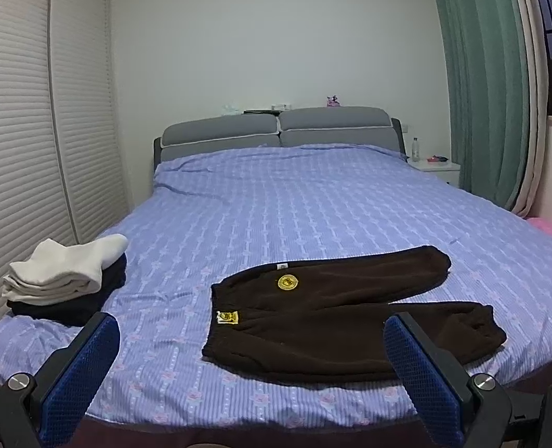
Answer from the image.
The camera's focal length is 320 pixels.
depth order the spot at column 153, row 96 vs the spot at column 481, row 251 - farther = the spot at column 153, row 96
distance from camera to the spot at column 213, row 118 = 236 cm
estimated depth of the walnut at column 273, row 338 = not in this picture
